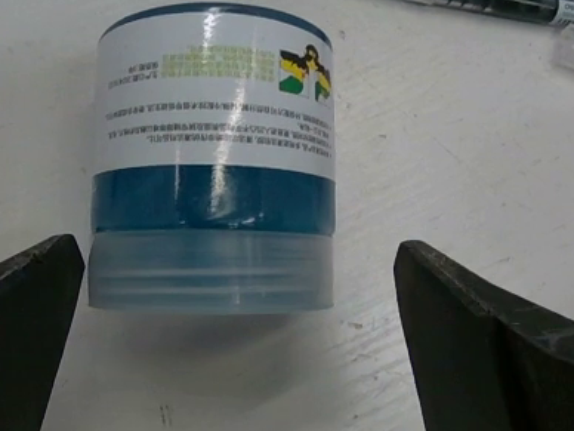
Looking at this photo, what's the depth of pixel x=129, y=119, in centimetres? 13.1
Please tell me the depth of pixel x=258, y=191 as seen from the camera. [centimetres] 12.9
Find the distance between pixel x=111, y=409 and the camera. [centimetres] 17.7
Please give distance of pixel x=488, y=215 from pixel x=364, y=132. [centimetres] 5.2
